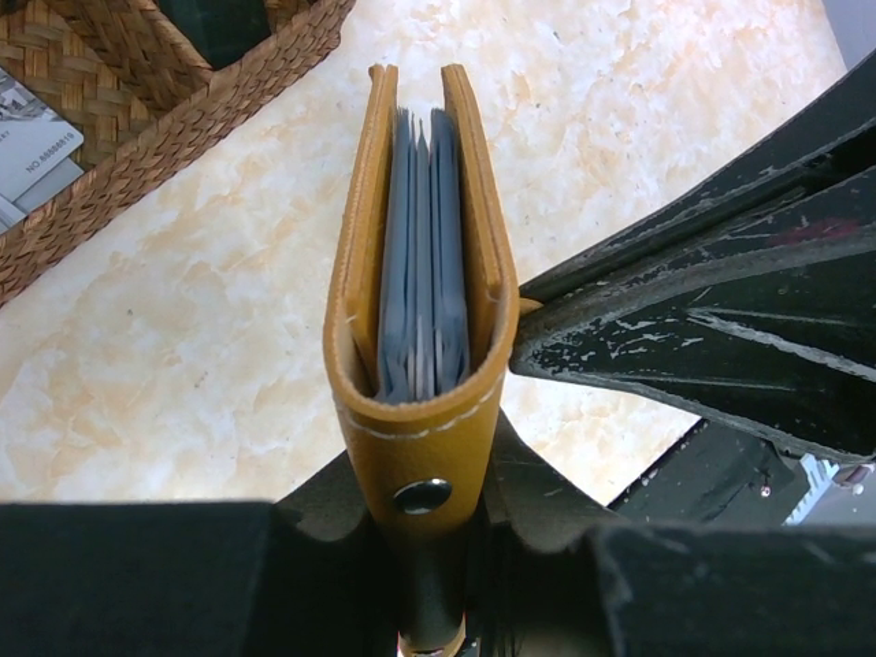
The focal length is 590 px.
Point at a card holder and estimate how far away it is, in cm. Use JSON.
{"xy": [418, 441], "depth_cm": 6.0}
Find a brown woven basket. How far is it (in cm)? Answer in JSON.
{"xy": [100, 54], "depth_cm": 27.4}
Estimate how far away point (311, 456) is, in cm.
30.8
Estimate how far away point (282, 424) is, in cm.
30.2
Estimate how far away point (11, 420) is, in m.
0.249
